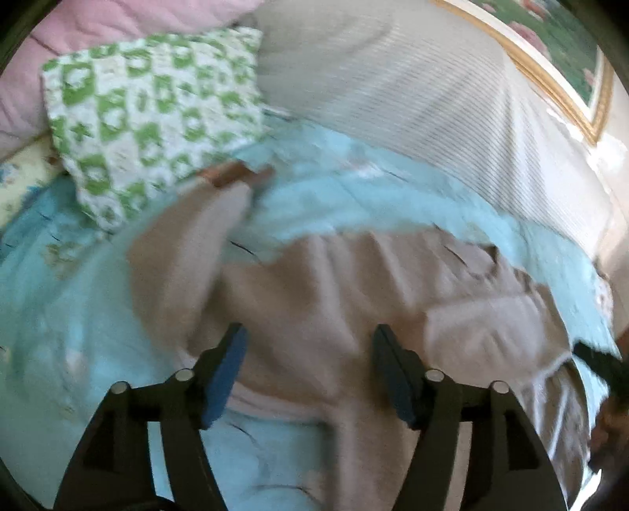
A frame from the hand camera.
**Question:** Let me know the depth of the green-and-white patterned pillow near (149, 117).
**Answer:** ~18.2 cm

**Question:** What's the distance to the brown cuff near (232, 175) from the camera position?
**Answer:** ~29.8 cm

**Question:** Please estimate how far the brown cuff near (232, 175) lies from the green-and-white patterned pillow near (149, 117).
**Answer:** ~14.0 cm

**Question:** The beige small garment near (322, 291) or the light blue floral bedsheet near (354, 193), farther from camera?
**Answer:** the light blue floral bedsheet

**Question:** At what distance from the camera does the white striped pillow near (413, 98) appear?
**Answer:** ~33.8 cm

